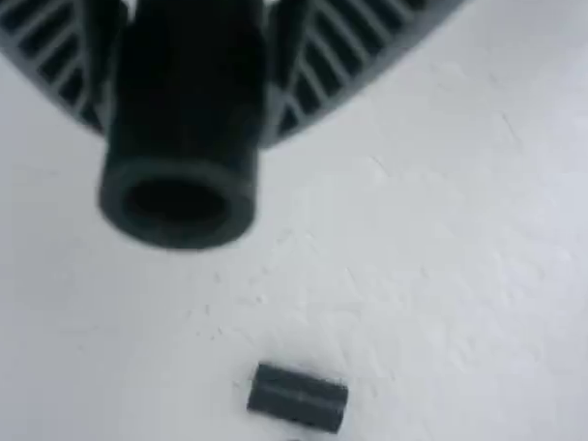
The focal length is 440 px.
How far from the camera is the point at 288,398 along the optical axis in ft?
0.863

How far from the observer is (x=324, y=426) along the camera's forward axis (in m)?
0.259

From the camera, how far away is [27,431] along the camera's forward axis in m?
0.264

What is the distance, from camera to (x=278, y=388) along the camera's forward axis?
0.265 meters

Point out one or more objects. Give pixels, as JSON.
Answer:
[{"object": "black sleeve", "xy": [181, 150]}]

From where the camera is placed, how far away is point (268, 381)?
10.49 inches
